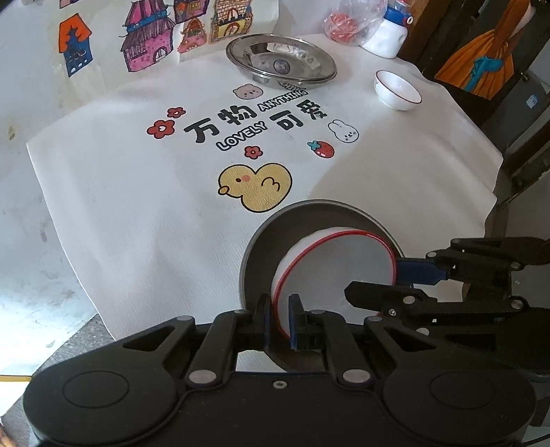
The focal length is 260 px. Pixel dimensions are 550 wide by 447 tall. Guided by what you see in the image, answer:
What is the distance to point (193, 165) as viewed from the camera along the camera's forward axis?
9.71 inches

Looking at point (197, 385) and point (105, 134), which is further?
point (105, 134)

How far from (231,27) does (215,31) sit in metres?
0.031

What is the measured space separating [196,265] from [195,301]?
2.9cm

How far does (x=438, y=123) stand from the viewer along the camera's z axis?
1.316ft

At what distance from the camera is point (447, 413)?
37 millimetres

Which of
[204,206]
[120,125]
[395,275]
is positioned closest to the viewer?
[395,275]

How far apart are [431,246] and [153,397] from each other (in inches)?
11.93

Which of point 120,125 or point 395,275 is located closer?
point 395,275

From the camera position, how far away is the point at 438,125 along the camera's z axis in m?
0.398

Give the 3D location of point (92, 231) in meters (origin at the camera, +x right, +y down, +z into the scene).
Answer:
(-0.164, 0.005, 0.195)

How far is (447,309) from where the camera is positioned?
10.2cm

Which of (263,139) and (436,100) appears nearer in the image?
(263,139)

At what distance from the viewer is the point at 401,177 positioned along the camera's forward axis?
0.303 meters

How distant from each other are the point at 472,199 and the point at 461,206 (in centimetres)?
4.2

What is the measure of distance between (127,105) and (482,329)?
39.0 cm

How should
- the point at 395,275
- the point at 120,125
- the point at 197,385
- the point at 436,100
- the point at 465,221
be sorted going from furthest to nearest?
the point at 436,100 → the point at 465,221 → the point at 120,125 → the point at 395,275 → the point at 197,385

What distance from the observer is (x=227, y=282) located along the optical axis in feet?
0.661

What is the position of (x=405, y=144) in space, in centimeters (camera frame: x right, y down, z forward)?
(19.0, -11.9, 34.0)

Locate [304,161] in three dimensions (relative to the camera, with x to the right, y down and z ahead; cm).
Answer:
(3.2, -6.7, 27.8)

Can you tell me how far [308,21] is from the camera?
1.442 ft

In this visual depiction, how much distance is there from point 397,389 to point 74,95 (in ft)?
1.334

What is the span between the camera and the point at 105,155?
0.759 feet
